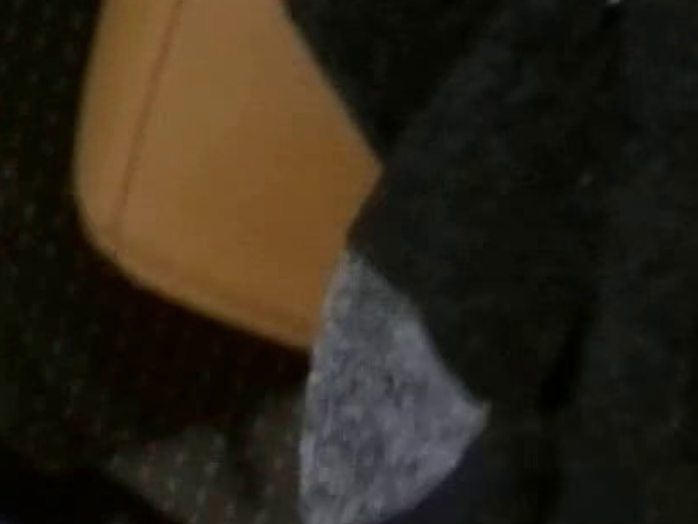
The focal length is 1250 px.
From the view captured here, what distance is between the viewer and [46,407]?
3.636 ft

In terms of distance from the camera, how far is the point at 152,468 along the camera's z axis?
3.645 ft

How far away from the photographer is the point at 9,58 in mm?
980

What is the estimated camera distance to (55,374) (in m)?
1.094

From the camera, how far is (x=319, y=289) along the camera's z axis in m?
0.242

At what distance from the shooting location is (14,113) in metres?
0.999

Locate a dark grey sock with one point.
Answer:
[574, 21]

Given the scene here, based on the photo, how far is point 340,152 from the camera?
23.1 centimetres

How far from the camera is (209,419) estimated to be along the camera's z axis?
3.556 ft

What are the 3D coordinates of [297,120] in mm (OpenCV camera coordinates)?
(-9, -26, 229)
